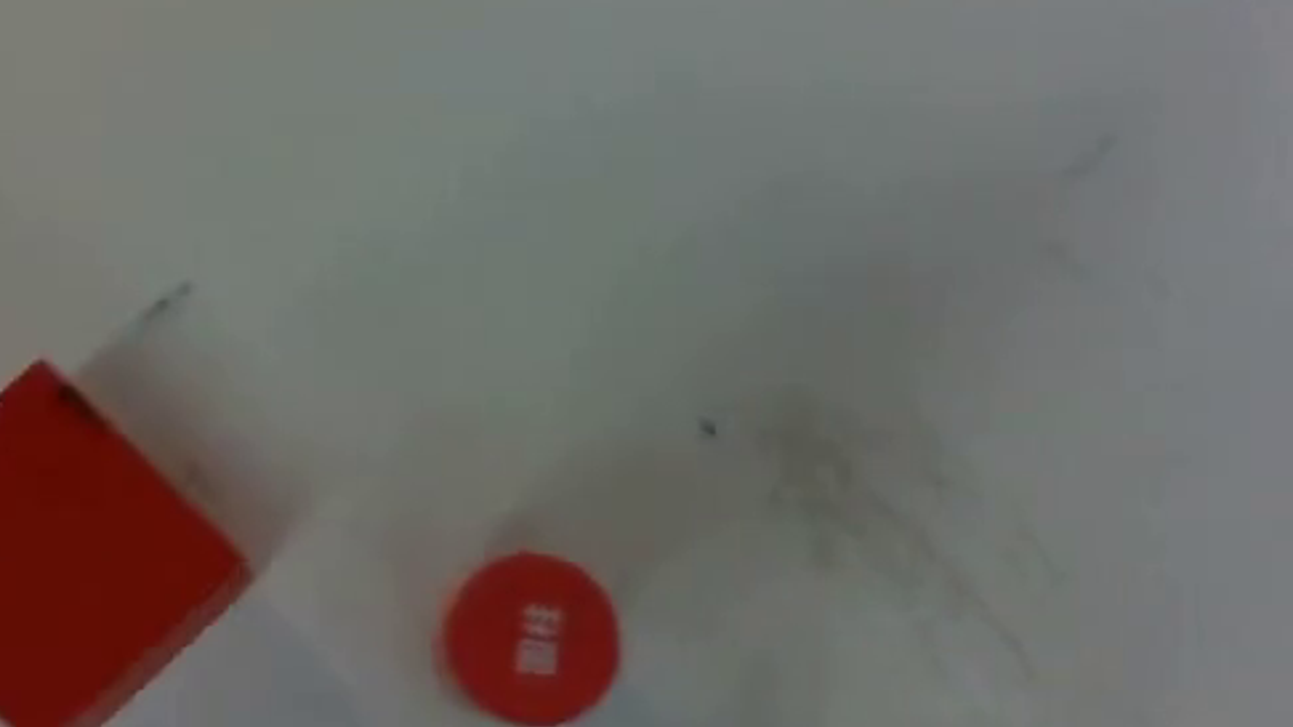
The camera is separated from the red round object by 25.8cm.
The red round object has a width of 2.8cm.
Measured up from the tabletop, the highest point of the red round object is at 6.1cm.
